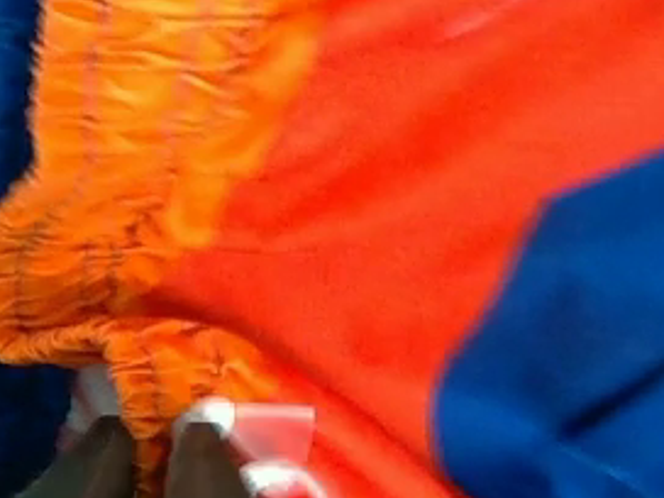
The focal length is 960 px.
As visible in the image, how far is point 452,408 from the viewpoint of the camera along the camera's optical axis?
217 millimetres

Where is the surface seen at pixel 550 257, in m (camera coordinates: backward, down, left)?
(-0.212, 0.002, -0.045)

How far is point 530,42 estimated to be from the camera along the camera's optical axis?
177 millimetres

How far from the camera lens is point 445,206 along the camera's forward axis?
0.19m

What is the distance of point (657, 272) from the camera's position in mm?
226

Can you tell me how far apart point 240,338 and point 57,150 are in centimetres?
4.5

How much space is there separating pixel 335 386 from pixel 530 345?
52mm

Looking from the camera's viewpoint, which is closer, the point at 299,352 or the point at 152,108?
the point at 152,108

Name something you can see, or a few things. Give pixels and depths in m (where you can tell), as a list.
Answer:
- gathered orange waistband (140,59): 0.129 m
- white drawstring (294,477)

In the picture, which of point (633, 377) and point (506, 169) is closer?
point (506, 169)

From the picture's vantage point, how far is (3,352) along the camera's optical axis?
0.455ft

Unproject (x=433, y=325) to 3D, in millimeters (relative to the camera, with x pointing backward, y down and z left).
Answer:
(-205, 16, -21)

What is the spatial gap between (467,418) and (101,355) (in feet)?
0.34

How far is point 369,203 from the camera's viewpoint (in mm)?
176

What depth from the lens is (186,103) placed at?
0.14 m

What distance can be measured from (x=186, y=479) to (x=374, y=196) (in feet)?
0.26

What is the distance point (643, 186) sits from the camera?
21.3cm

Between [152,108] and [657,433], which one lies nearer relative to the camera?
[152,108]
